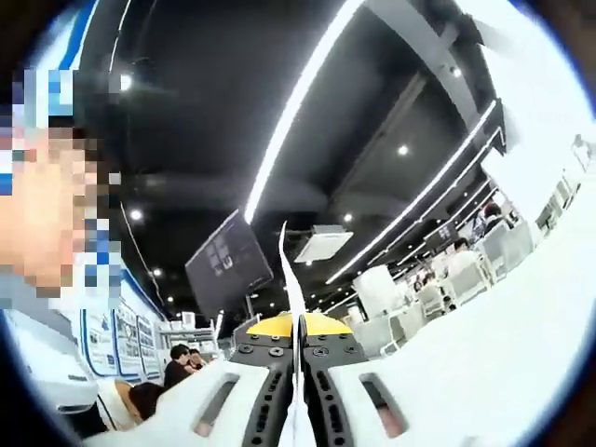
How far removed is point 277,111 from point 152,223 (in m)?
2.456

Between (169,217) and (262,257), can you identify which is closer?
(262,257)

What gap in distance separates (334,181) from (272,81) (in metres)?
1.793

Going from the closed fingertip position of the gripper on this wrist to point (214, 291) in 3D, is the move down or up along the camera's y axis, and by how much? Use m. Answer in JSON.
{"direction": "down", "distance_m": 0.281}

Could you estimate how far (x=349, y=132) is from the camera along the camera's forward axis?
240.5cm

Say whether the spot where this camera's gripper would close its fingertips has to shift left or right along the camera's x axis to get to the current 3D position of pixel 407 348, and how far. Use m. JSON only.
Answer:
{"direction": "right", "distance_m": 0.476}

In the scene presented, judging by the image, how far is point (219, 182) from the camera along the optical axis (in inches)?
95.97

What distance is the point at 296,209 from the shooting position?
10.628 feet

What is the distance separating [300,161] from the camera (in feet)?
8.390

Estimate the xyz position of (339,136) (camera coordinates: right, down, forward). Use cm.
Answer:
(55.6, -121.0, 241.8)

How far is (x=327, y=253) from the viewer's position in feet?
13.268

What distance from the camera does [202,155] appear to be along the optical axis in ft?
6.821

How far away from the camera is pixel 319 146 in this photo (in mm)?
2460

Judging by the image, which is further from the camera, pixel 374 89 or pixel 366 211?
pixel 366 211

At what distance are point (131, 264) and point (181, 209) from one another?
190.4 centimetres

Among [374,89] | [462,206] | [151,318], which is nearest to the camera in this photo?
[374,89]

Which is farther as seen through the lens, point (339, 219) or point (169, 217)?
point (339, 219)

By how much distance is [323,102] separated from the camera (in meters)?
1.991

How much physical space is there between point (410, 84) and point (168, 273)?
534.5 cm

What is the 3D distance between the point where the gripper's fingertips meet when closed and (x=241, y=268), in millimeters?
767

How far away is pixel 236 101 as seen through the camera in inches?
67.89

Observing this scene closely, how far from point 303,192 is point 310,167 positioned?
0.453 meters

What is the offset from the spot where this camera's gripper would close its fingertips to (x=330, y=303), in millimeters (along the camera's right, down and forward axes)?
(1003, 2403, 5738)

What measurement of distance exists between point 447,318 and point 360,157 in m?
2.480

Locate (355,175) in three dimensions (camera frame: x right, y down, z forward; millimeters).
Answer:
(906, -803, 2962)

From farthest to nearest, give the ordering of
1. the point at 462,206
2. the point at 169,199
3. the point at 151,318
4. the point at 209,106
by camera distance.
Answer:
1. the point at 462,206
2. the point at 151,318
3. the point at 169,199
4. the point at 209,106

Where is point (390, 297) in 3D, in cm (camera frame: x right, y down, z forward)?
(304.1, 235.8, 565.3)
